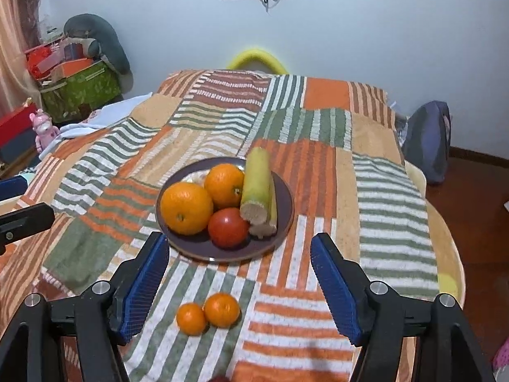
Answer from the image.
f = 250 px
the tomato at 228,227 real width:
0.049 m.
the pale yellow-green fruit at 257,182 span across:
0.032 m.
more remote of the dark plate at 284,201 and the tomato at 228,227:
The dark plate.
the pale yellow-green fruit at 257,182 range from camera:
0.304 m.
